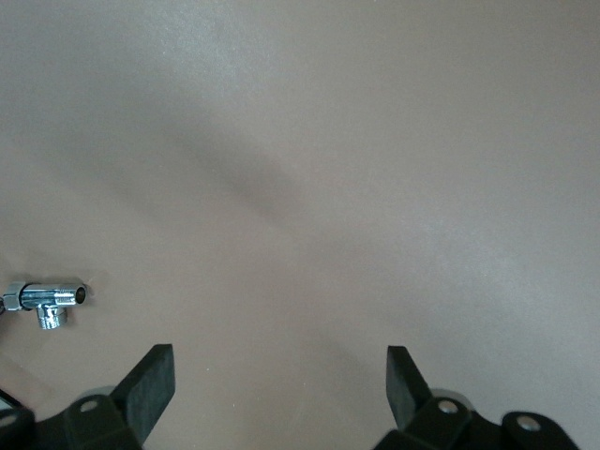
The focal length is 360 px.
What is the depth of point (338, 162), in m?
0.284
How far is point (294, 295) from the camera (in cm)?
30.8
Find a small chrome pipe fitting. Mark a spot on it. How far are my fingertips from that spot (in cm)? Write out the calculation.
Where the fingertips would meet: pixel (280, 366), depth ≈ 16.4 cm
Small chrome pipe fitting: pixel (51, 300), depth ≈ 29.7 cm
Ahead = object depth − fingertip depth = 29.7 − 16.4 = 13.3 cm
Right of the fingertips ≈ -19.8 cm
Down from the fingertips ≈ -0.3 cm
Straight-line distance = √(ahead² + right² + down²) = √(13.3² + (-19.8)² + (-0.3)²) = 23.9 cm
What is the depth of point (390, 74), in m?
0.270
